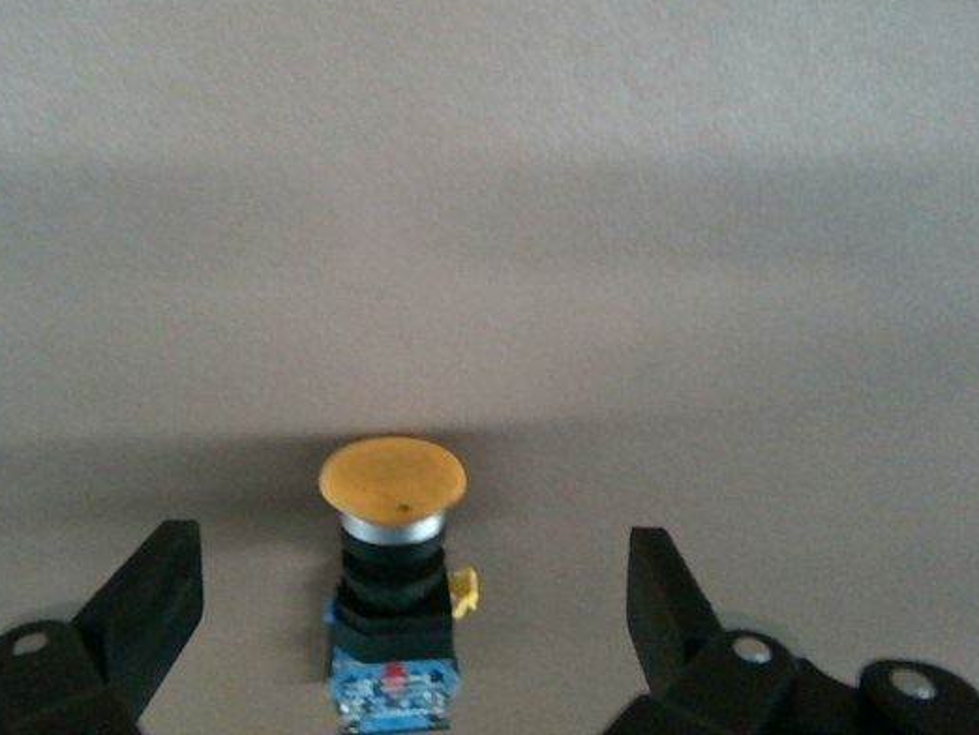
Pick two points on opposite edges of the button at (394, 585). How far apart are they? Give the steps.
Actual size ≈ 4.0 cm
Endpoints: (337, 588), (478, 581)
Apparent size = √((478 − 337)² + (588 − 581)²) = 141 px
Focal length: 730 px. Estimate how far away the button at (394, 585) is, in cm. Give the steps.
Depth = focal length × actual size ÷ apparent size = 730 × 4.0 ÷ 141 = 20.7 cm
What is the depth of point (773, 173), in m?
0.21
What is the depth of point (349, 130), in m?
0.19
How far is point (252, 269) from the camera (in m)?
0.20
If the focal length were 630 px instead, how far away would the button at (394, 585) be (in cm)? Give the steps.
Depth = focal length × actual size ÷ apparent size = 630 × 4.0 ÷ 141 = 17.9 cm
